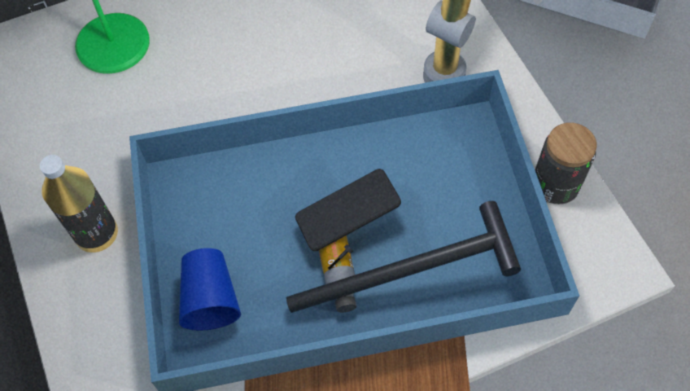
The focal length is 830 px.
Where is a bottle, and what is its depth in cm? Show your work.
Position in the image: (77, 205)
Edges: (56, 217), (95, 188)
Apparent size = sqrt((95 - 56)^2 + (217 - 188)^2) = 49 px
Actual size ≈ 6.8 cm
Depth = focal length * actual size / apparent size = 830 * 6.8 / 49 = 115.2 cm
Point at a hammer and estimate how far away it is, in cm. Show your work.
Position in the image: (421, 263)
Edges: (331, 300), (508, 235)
Apparent size = sqrt((508 - 331)^2 + (300 - 235)^2) = 189 px
Actual size ≈ 26.8 cm
Depth = focal length * actual size / apparent size = 830 * 26.8 / 189 = 117.7 cm
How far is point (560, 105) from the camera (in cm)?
251.5
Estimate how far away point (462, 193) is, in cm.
132.5
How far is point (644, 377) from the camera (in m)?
2.114
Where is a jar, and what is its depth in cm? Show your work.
Position in the image: (565, 162)
Edges: (540, 152), (587, 173)
Apparent size = sqrt((587 - 540)^2 + (173 - 152)^2) = 51 px
Actual size ≈ 7.4 cm
Depth = focal length * actual size / apparent size = 830 * 7.4 / 51 = 120.4 cm
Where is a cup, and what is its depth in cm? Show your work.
Position in the image: (207, 292)
Edges: (209, 248), (209, 329)
Apparent size = 329 - 248 = 81 px
Actual size ≈ 12.1 cm
Depth = focal length * actual size / apparent size = 830 * 12.1 / 81 = 124.0 cm
